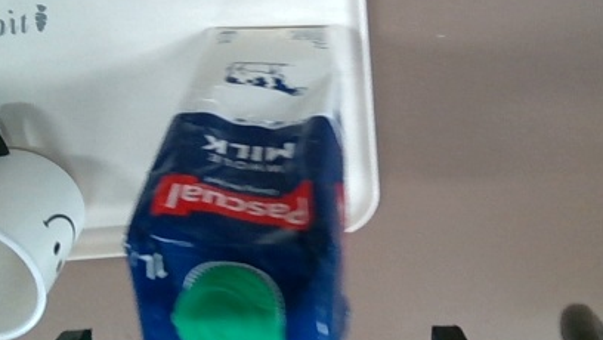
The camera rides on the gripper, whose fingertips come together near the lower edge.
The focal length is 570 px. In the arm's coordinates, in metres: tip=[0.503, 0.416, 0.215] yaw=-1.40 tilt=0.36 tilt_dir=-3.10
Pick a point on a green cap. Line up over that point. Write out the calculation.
Green cap: pixel (229, 306)
Spot straight below the gripper: (266, 306)
Error right in the picture ~ -0.011 m
Error up in the picture ~ 0.001 m
Picture right, in the arm's axes = (cos(yaw), sin(yaw)) = (cos(-1.40), sin(-1.40)) = (0.170, -0.985)
Picture up, in the arm's axes = (-sin(yaw), cos(yaw)) = (0.985, 0.170)
Move = error right * picture right + error up * picture up = -0.011 * (0.170, -0.985) + 0.001 * (0.985, 0.170) = (-0.001, 0.011) m
Target = tip + move = (0.503, 0.416) + (-0.001, 0.011) = (0.502, 0.427) m
Distance to move = sqrt((-0.001)**2 + 0.011**2) = 0.011 m
Lined up to begin with (within 0.02 m)? 0.011 < 0.02, so yes
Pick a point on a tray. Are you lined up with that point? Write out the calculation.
Tray: pixel (65, 40)
Spot straight below the gripper: (266, 306)
Error right in the picture ~ -0.140 m
Error up in the picture ~ 0.019 m
Picture right, in the arm's axes = (cos(yaw), sin(yaw)) = (cos(-1.40), sin(-1.40)) = (0.170, -0.985)
Picture up, in the arm's axes = (-sin(yaw), cos(yaw)) = (0.985, 0.170)
Move = error right * picture right + error up * picture up = -0.140 * (0.170, -0.985) + 0.019 * (0.985, 0.170) = (-0.005, 0.141) m
Target = tip + move = (0.503, 0.416) + (-0.005, 0.141) = (0.498, 0.557) m
Distance to move = sqrt((-0.005)**2 + 0.141**2) = 0.141 m
Lined up (within 0.02 m)? 0.141 >= 0.02, so no
